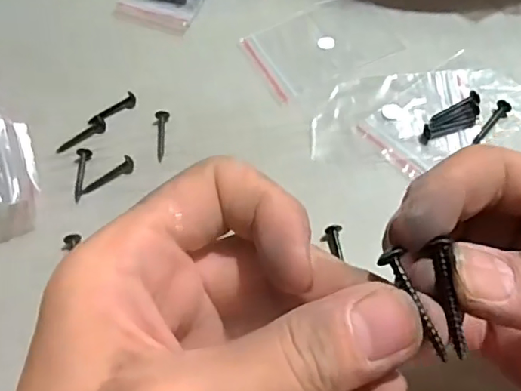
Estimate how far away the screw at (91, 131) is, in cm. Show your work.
Edges: (56, 150), (106, 126)
Physical span ~ 3.1 cm
Span in the image = sqrt((106 - 56)**2 + (150 - 126)**2) = 55 px
Focal length ~ 550 px
Depth = focal length * physical span / span in the image = 550 * 3.1 / 55 = 31.0 cm
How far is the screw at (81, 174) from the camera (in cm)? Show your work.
Edges: (80, 147), (78, 201)
Physical span ~ 2.9 cm
Span in the image = sqrt((80 - 78)**2 + (201 - 147)**2) = 54 px
Depth = focal length * physical span / span in the image = 550 * 2.9 / 54 = 29.5 cm
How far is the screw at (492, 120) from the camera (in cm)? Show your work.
Edges: (505, 100), (477, 144)
Physical span ~ 2.8 cm
Span in the image = sqrt((505 - 477)**2 + (144 - 100)**2) = 52 px
Depth = focal length * physical span / span in the image = 550 * 2.8 / 52 = 29.6 cm
